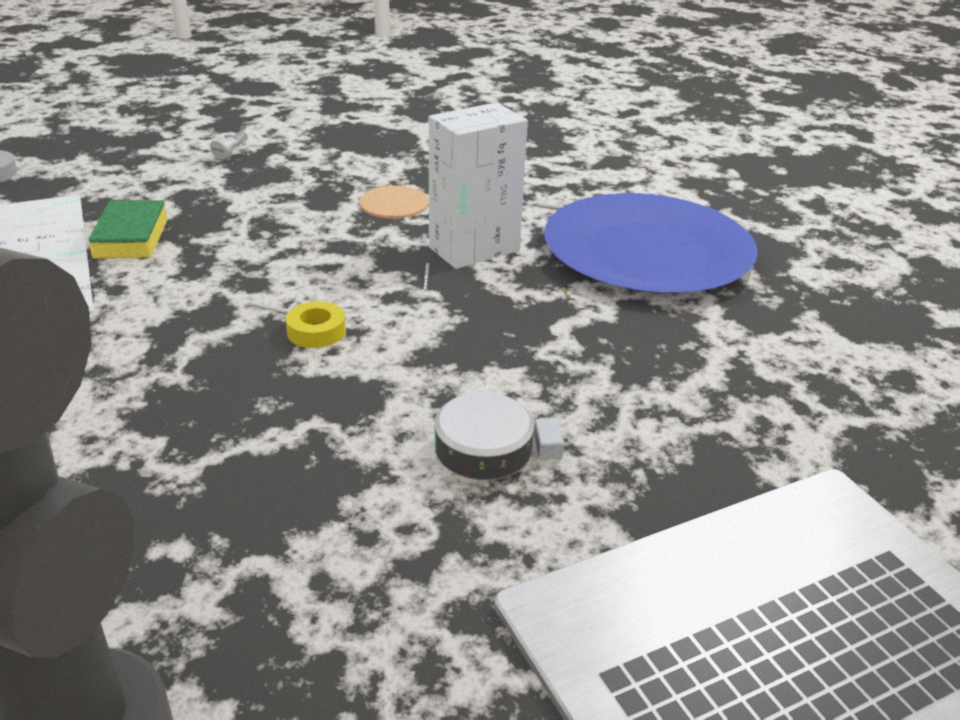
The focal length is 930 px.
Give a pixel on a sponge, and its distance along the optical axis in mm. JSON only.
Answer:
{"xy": [128, 229], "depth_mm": 1076}

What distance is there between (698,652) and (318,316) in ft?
1.717

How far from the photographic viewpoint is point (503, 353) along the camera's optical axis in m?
0.938

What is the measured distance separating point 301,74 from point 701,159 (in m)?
0.716

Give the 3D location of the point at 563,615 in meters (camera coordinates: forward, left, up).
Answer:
(0.653, -0.059, -0.180)

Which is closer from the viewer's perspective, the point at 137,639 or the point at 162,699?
the point at 162,699

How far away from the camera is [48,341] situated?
40.0 centimetres

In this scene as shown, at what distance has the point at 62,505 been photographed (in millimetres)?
435

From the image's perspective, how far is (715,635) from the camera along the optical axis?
64.2cm

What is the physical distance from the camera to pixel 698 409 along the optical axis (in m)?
0.871

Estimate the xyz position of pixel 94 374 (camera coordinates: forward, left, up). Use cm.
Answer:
(88.9, 36.9, -1.4)

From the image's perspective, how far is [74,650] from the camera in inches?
19.24

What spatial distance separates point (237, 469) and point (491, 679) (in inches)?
11.57

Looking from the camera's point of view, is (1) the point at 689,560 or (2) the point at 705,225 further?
(2) the point at 705,225

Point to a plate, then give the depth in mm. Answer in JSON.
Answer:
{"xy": [650, 242], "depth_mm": 1135}

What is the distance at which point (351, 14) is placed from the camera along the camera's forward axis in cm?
194.2

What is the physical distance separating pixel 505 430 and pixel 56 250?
626mm

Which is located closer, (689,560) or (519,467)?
(689,560)

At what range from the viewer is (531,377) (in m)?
0.905
